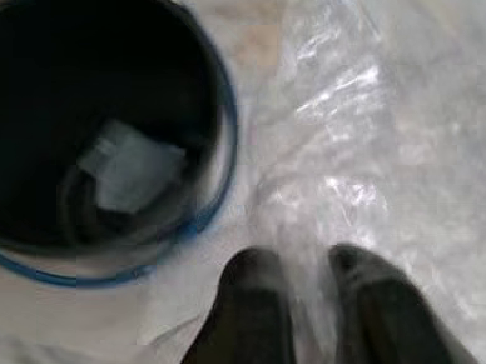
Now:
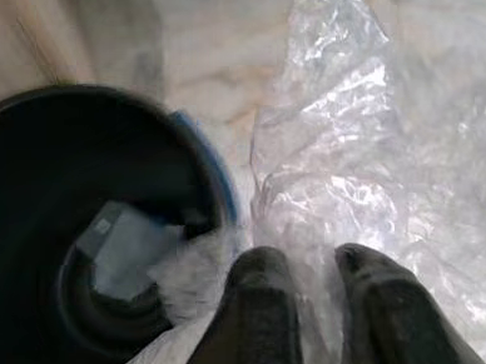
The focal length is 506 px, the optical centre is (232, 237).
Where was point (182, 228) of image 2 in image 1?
[185, 150]
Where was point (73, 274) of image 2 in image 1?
[76, 192]
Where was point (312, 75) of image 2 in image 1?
moved
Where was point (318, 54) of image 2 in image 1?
moved
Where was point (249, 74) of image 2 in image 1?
[252, 9]
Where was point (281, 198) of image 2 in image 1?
moved
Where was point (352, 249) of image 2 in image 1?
on the gripper
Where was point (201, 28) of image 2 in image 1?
out of view
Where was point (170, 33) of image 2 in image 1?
out of view
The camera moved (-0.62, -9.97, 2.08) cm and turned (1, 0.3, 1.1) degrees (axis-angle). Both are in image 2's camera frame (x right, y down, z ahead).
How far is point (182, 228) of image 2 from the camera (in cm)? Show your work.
In image 1: (185, 150)
Lens distortion: small
With the camera's turn undone = (185, 150) rotated by (-1, -0.3, -1.1) degrees = (181, 160)
Disparity in y = 160 - 228 = -68 px
Pixels from centre = 160 - 237 = -77 px
Depth = (focal length · move down - pixels from centre · move ahead) / disparity = (506 · (-9.97) - (-77) · 2.08) / (-68) = (-5044.82 - (-160.16)) / (-68) = -4884.66 / (-68) = 71.8 cm
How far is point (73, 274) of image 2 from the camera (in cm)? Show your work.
In image 1: (76, 192)
Lens distortion: small
With the camera's turn undone = (76, 192) rotated by (-1, -0.3, -1.1) degrees = (73, 204)
Disparity in y = 204 - 274 = -70 px
Pixels from centre = 204 - 237 = -33 px
Depth = (focal length · move down - pixels from centre · move ahead) / disparity = (506 · (-9.97) - (-33) · 2.08) / (-70) = (-5044.82 - (-68.64)) / (-70) = -4976.18 / (-70) = 71.1 cm
